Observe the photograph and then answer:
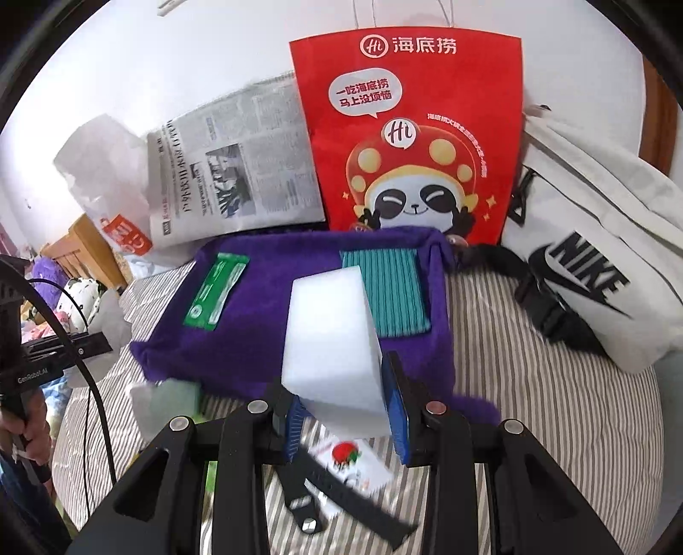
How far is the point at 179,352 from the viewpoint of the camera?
268mm

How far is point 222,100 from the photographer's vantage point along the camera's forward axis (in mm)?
232

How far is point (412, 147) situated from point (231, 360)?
0.975 feet

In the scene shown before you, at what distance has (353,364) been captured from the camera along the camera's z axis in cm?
7.2

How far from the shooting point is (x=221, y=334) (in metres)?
0.286

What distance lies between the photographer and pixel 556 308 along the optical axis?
8.02 inches

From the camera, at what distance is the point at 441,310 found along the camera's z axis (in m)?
0.229

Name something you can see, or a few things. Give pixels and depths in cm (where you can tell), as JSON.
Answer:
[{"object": "strawberry sachet", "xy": [350, 461], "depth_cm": 18.1}, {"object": "white foam sponge block", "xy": [331, 333], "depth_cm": 8.0}, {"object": "black strap", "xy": [342, 491], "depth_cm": 16.4}, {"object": "white Nike bag", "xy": [598, 265]}, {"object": "red panda paper bag", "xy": [410, 132], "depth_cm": 22.7}]

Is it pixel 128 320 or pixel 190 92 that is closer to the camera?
pixel 190 92

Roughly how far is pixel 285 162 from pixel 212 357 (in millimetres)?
245

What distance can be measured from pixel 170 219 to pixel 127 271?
0.608 meters

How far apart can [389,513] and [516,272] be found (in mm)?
286

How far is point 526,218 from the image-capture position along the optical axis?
0.762ft

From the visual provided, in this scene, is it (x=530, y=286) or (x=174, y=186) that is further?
(x=174, y=186)

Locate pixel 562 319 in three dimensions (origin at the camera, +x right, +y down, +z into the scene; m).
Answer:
(0.218, 0.030, 0.198)

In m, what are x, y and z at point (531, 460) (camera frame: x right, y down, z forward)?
(0.050, 0.046, 0.047)

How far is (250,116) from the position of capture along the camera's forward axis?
24.4 centimetres

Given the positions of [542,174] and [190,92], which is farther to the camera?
[190,92]
